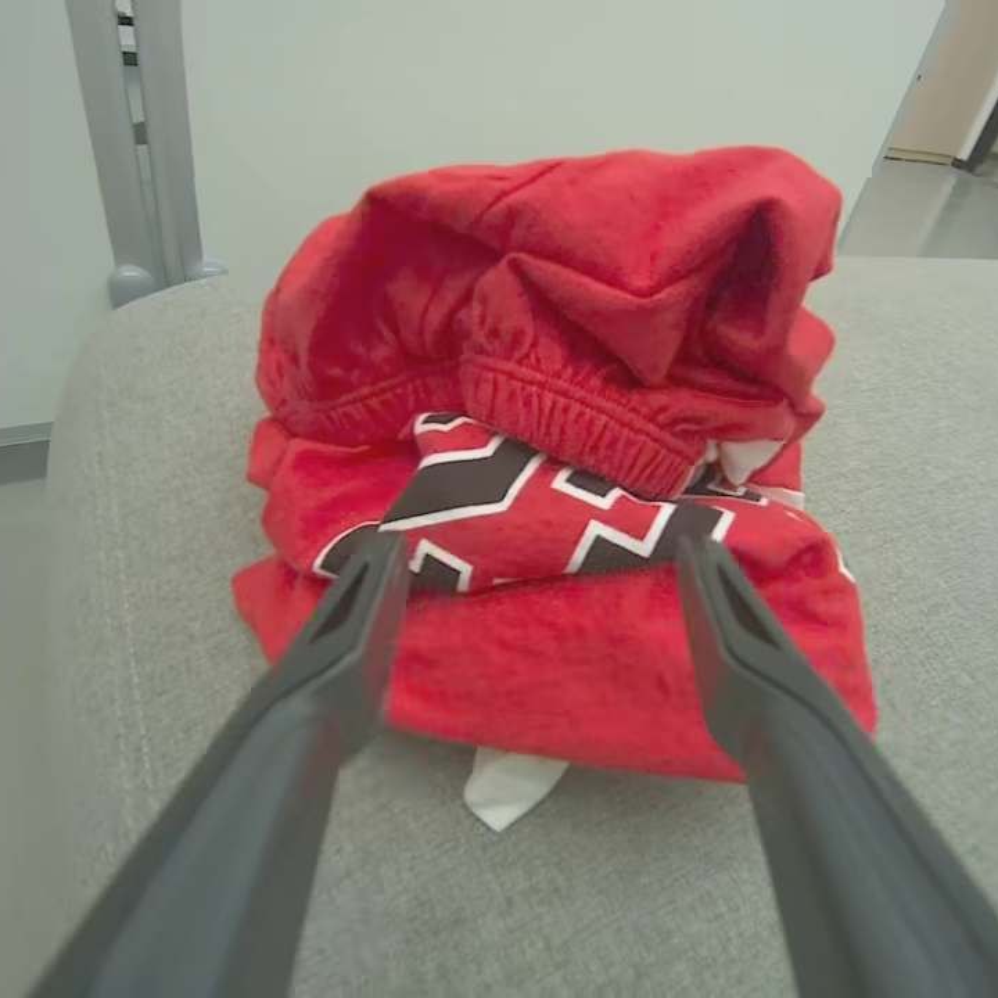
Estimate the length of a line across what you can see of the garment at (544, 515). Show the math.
Actual size ≈ 12.9 cm
Endpoints: (520, 167), (561, 758)
Size in the image = sqrt((561 - 520)^2 + (758 - 167)^2) = 592 px
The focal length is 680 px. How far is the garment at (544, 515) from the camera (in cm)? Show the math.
Depth = focal length * actual size / size in the image = 680 * 12.9 / 592 = 14.8 cm
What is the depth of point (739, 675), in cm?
8.4
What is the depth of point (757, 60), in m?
0.774
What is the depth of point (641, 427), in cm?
14.6
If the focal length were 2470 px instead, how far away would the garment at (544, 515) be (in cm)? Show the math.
Depth = focal length * actual size / size in the image = 2470 * 12.9 / 592 = 53.8 cm
